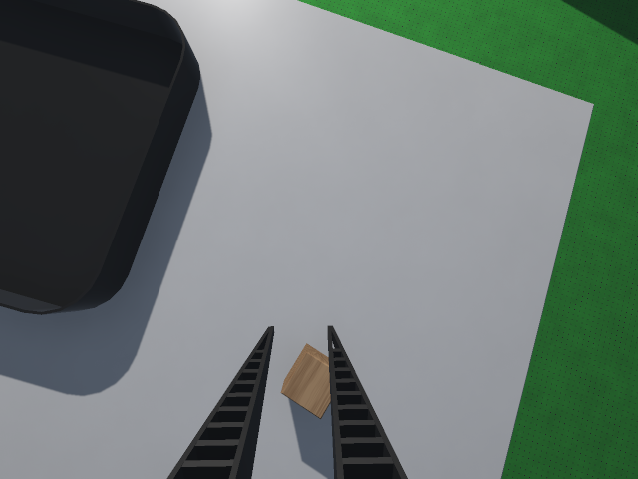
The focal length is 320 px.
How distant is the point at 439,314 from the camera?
280mm

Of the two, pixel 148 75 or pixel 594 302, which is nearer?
pixel 148 75

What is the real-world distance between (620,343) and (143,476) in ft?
4.15

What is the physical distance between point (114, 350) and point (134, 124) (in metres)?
0.20

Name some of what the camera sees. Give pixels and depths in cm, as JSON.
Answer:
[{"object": "cube", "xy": [309, 381], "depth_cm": 23.5}]

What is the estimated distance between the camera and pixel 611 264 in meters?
0.99

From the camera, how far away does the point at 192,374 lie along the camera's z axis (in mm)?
266

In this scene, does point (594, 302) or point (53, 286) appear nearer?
point (53, 286)

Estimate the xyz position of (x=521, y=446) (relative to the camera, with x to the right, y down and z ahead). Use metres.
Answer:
(0.577, 0.589, 0.900)

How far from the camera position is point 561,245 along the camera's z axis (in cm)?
99.1

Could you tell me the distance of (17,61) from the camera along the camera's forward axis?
11.81 inches

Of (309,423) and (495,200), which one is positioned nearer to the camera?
(309,423)

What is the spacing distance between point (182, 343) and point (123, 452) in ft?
0.31

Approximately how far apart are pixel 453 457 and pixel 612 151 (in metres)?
1.25

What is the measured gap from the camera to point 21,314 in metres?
0.27

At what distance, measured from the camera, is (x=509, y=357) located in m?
0.28

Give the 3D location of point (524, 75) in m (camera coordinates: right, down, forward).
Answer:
(0.701, -0.558, 1.076)

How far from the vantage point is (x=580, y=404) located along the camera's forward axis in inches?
36.29
